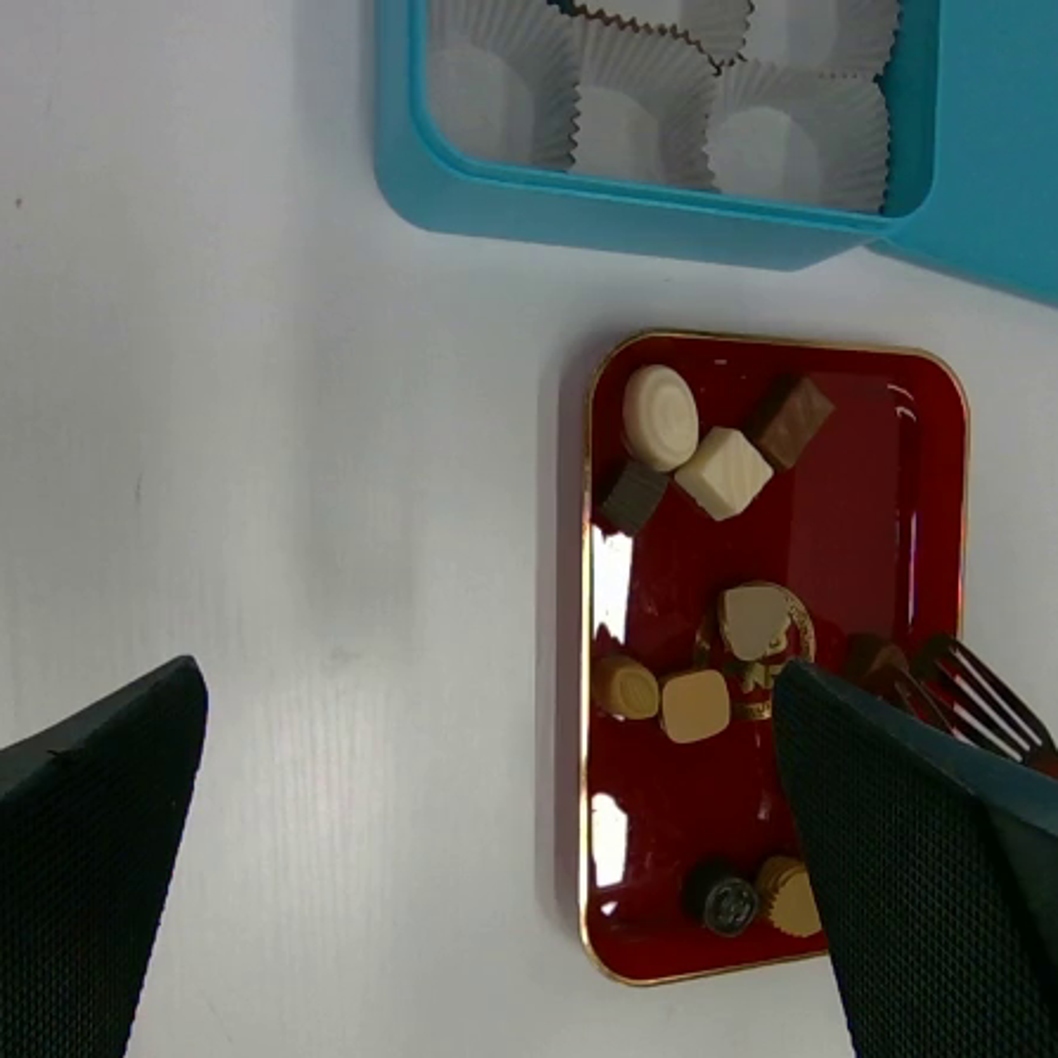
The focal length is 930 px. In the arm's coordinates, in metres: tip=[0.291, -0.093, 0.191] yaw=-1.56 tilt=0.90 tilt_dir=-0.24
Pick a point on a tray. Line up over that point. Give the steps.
Tray: at (867, 526)
Where the gripper would land: (336, 618)
Error right in the picture ~ 0.215 m
Error up in the picture ~ 0.035 m
Picture right, in the arm's axes = (cos(yaw), sin(yaw)) = (cos(-1.56), sin(-1.56)) = (0.011, -1.000)
Picture up, in the arm's axes = (-sin(yaw), cos(yaw)) = (1.000, 0.011)
Move = error right * picture right + error up * picture up = 0.215 * (0.011, -1.000) + 0.035 * (1.000, 0.011) = (0.037, -0.215) m
Target = tip + move = (0.291, -0.093) + (0.037, -0.215) = (0.328, -0.308) m
Length of the move = sqrt(0.037**2 + (-0.215)**2) = 0.218 m
Already lined up (within 0.02 m)? 0.218 >= 0.02, so no
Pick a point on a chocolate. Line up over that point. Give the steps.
Chocolate: at (697, 701)
Where the gripper would land: (336, 618)
Error right in the picture ~ 0.133 m
Error up in the picture ~ -0.032 m
Picture right, in the arm's axes = (cos(yaw), sin(yaw)) = (cos(-1.56), sin(-1.56)) = (0.011, -1.000)
Picture up, in the arm's axes = (-sin(yaw), cos(yaw)) = (1.000, 0.011)
Move = error right * picture right + error up * picture up = 0.133 * (0.011, -1.000) + (-0.032) * (1.000, 0.011) = (-0.031, -0.133) m
Target = tip + move = (0.291, -0.093) + (-0.031, -0.133) = (0.260, -0.226) m
Length of the move = sqrt((-0.031)**2 + (-0.133)**2) = 0.137 m
Already lined up (within 0.02 m)? 0.137 >= 0.02, so no
